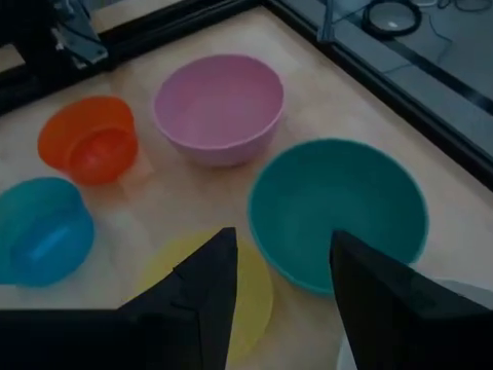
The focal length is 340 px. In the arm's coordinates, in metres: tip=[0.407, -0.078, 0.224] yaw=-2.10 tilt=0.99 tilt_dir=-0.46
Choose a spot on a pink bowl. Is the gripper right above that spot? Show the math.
Pink bowl: at (219, 108)
Spot straight below the gripper: (285, 357)
Gap right in the picture ≈ -0.065 m
Gap up in the picture ≈ 0.285 m
Picture right, in the arm's axes = (cos(yaw), sin(yaw)) = (cos(-2.10), sin(-2.10)) = (-0.505, -0.863)
Picture up, in the arm's axes = (-sin(yaw), cos(yaw)) = (0.863, -0.505)
Move = gap right × picture right + gap up × picture up = -0.065 × (-0.505, -0.863) + 0.285 × (0.863, -0.505) = (0.279, -0.088) m
Goal = tip + move = (0.407, -0.078) + (0.279, -0.088) = (0.686, -0.166) m
Length of the move = √(0.279² + (-0.088)²) = 0.293 m
Lined up (within 0.02 m)? 0.293 ≥ 0.02, so no
